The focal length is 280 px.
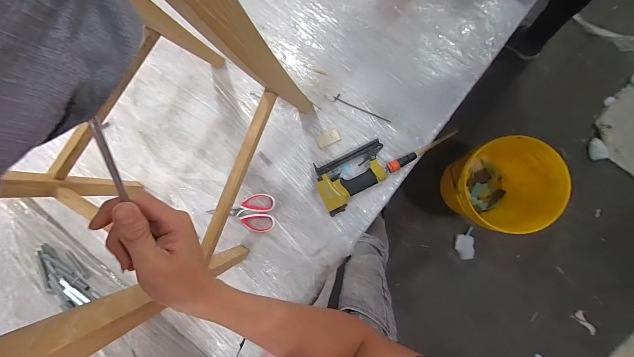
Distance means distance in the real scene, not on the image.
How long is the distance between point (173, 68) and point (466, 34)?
78.2 cm

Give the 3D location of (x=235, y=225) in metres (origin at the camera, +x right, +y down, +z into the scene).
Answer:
(-0.215, 0.124, 0.738)

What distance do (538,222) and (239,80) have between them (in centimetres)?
108.7

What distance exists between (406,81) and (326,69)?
0.21 m

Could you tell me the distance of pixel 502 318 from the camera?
4.051 feet

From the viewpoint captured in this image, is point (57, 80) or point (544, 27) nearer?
point (57, 80)

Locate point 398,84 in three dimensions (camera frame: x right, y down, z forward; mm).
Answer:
(209, -241, 724)

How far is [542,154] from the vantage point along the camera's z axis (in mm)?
915

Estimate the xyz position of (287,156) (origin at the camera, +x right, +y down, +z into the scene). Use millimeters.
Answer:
(-78, -59, 747)

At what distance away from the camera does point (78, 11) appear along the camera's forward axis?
0.533 feet

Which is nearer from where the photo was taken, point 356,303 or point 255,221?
point 356,303

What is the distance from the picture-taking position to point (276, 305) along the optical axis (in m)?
0.33

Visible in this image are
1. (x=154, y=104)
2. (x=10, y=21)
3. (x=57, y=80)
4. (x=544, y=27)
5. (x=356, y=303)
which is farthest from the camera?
(x=544, y=27)

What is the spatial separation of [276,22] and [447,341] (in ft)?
4.77

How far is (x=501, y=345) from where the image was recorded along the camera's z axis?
1.23 m

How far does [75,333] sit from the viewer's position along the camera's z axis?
0.28 m

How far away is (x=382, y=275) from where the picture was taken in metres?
0.68

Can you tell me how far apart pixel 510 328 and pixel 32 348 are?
1.58 meters

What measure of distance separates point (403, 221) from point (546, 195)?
57.3 centimetres

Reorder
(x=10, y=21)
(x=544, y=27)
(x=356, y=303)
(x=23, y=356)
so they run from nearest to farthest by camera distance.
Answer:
(x=10, y=21)
(x=23, y=356)
(x=356, y=303)
(x=544, y=27)

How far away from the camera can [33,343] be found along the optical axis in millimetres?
253

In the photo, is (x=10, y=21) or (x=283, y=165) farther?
(x=283, y=165)

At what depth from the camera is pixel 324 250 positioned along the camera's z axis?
71.9 cm
